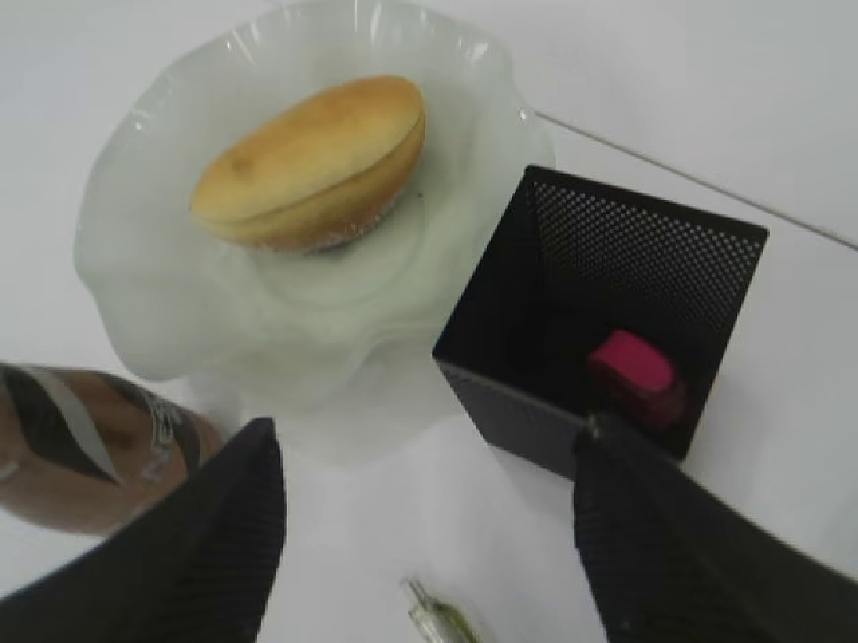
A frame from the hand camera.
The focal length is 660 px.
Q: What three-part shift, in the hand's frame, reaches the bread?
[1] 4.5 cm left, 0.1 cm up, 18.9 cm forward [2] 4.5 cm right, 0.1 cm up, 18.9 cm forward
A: 1
